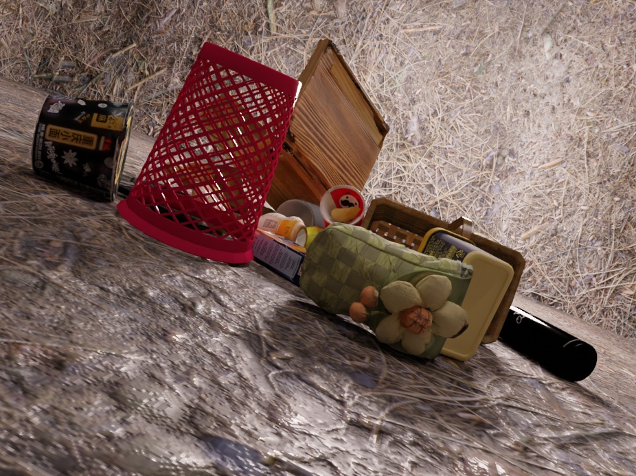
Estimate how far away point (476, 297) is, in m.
0.735
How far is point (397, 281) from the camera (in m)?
0.616
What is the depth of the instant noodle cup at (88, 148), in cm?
83.5
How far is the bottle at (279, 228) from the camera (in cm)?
95.0
